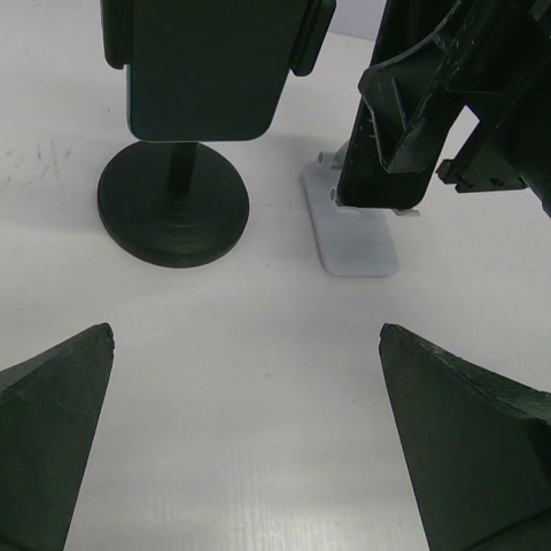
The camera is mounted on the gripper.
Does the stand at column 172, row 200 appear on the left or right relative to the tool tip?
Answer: left
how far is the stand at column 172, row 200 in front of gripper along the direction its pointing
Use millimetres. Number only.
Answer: 165
